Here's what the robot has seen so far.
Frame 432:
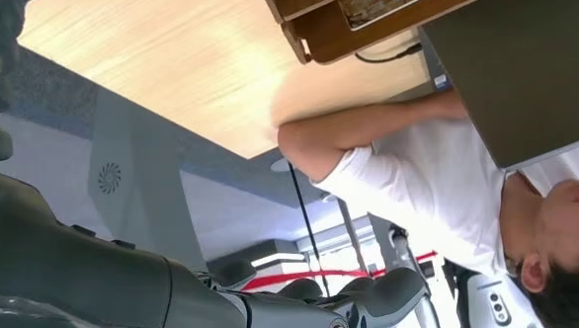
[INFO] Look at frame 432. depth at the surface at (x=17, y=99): 5.2 ft.
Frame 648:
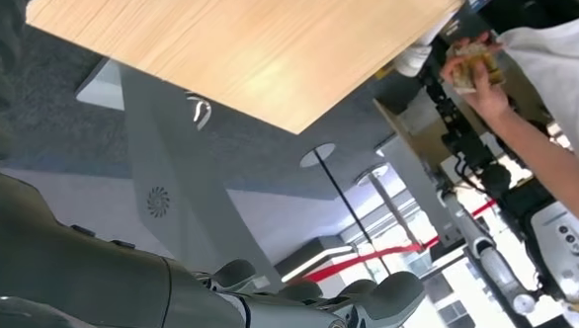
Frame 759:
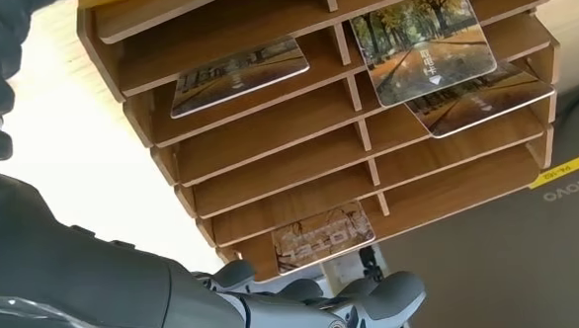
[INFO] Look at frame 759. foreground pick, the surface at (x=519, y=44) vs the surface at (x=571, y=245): The surface at (x=519, y=44).
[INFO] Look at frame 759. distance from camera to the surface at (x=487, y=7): 0.7 ft.
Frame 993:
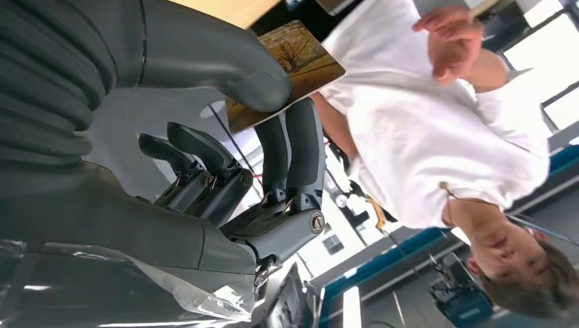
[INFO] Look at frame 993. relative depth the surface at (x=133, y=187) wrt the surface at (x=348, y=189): -3.6 ft.
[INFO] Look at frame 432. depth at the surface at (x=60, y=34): 1.2 ft.
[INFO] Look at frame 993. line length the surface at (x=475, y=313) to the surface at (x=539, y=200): 8.1 ft.
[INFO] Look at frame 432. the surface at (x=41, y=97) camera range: 5.3 ft.
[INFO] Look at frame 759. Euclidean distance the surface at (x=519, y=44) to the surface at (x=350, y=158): 0.3 ft.
